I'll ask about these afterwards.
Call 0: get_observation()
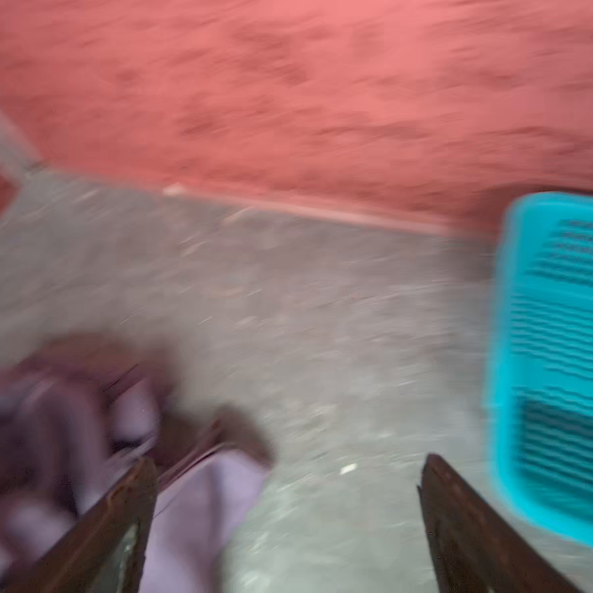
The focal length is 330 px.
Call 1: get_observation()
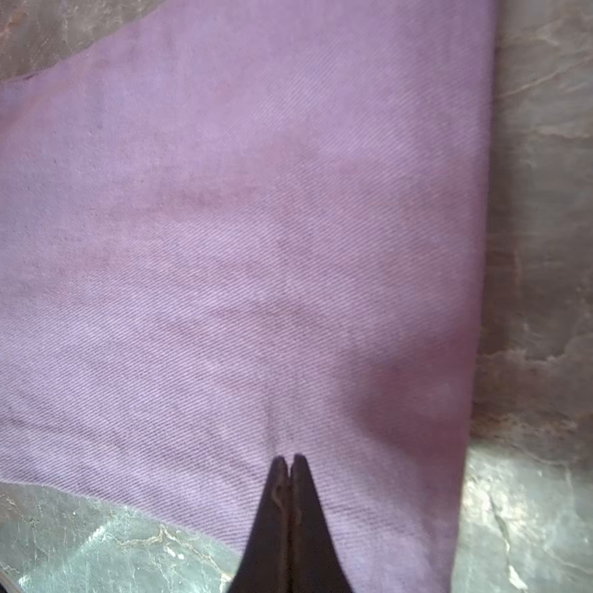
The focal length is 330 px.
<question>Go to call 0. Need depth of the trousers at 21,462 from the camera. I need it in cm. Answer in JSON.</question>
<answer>{"value_cm": 32.7}</answer>
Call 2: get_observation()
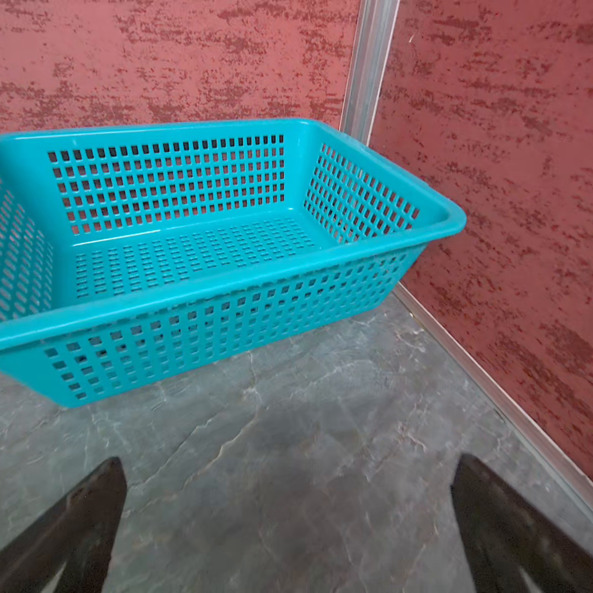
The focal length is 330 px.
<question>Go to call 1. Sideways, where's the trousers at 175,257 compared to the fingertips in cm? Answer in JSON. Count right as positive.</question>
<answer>{"right_cm": -4.1}</answer>
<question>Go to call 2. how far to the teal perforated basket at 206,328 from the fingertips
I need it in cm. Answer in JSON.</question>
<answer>{"value_cm": 13.7}</answer>
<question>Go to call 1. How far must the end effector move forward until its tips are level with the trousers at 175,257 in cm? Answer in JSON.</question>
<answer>{"value_cm": 6.2}</answer>
